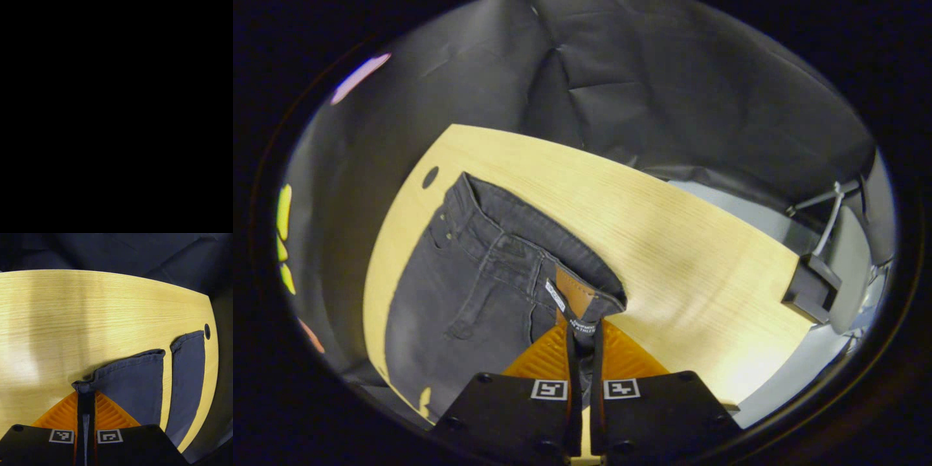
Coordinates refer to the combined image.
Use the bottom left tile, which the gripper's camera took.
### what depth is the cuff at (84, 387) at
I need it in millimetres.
142 mm from the camera.

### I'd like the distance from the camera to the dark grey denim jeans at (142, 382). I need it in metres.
It's 0.202 m away.

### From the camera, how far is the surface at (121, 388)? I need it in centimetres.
18.1 cm, roughly.

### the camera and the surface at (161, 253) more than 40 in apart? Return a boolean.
false

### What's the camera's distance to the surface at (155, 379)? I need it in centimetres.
Close to 21.8 cm.

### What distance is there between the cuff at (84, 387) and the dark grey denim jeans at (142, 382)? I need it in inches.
Roughly 3.7 in in a straight line.

